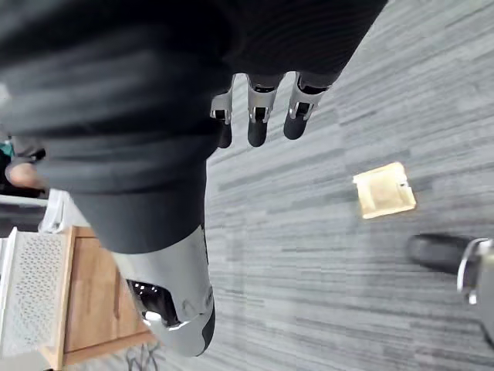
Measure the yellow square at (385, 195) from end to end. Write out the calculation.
True size ≈ 11.1 cm
Opposite edges: (378, 167), (390, 213)
Size in the image = √((390 - 378)² + (213 - 167)²) = 48 px
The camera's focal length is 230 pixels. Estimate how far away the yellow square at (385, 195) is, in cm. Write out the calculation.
Depth = focal length · true size / size in the image = 230 · 11.1 / 48 = 53.2 cm
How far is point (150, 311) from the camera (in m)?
0.074
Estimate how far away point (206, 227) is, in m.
0.964
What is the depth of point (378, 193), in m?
0.553
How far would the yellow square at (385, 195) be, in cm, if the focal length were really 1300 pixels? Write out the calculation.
Depth = focal length · true size / size in the image = 1300 · 11.1 / 48 = 300.6 cm
